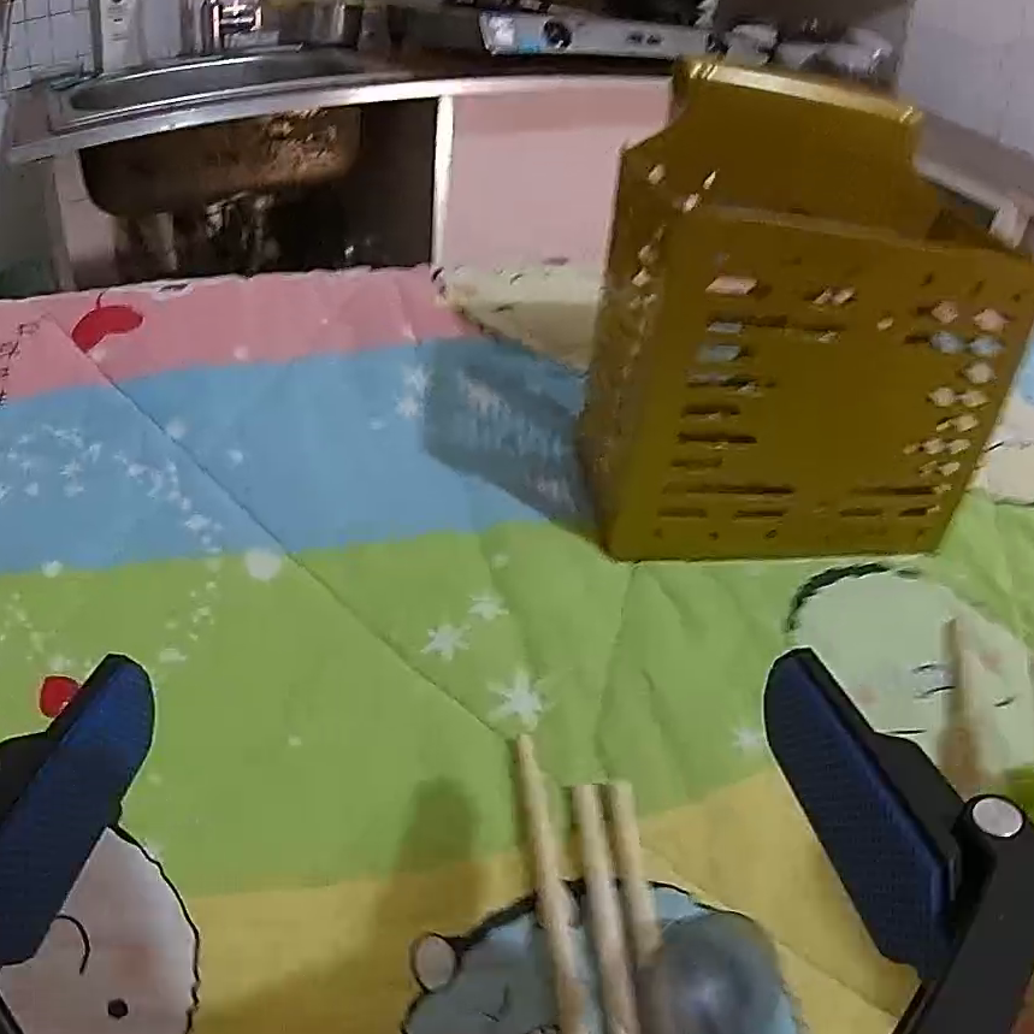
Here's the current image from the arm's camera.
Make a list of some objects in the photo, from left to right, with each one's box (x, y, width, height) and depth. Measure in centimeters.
metal sink: [48, 48, 320, 86]; 96.2 cm
wooden stick: [936, 615, 51, 183]; 18.6 cm

